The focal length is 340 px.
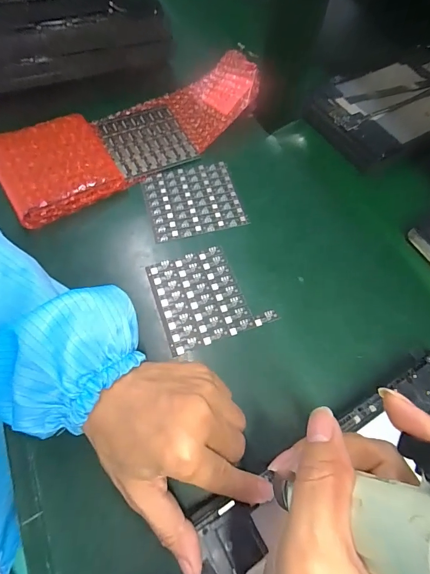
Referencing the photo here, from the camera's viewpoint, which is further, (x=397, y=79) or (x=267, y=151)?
(x=397, y=79)

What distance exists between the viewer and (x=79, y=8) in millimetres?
354

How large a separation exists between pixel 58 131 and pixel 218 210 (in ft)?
0.675

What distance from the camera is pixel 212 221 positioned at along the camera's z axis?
0.364m

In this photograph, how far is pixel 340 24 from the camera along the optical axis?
0.771 m

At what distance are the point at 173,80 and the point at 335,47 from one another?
646 millimetres

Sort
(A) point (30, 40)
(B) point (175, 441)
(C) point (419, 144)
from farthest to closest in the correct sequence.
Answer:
(C) point (419, 144), (A) point (30, 40), (B) point (175, 441)

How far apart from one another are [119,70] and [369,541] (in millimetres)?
491

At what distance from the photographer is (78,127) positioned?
0.400 m

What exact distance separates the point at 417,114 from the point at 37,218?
1.572 ft

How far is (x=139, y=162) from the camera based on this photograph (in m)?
0.396

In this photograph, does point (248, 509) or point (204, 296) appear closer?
point (248, 509)

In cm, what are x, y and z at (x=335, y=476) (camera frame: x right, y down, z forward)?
(4.8, 7.4, 13.6)

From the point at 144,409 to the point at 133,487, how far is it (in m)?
0.047

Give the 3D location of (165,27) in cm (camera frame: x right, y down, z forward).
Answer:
(-5.9, -31.2, 39.8)

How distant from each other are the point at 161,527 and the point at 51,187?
30.9cm

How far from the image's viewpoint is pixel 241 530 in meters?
0.228

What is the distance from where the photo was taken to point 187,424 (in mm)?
203

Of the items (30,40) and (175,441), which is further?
(30,40)

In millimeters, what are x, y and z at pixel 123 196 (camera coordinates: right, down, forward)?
(-101, -101, 378)

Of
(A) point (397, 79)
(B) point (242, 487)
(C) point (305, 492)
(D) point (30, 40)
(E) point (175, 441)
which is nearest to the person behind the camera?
(C) point (305, 492)

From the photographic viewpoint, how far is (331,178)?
0.398 meters

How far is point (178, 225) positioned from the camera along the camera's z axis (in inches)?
14.24
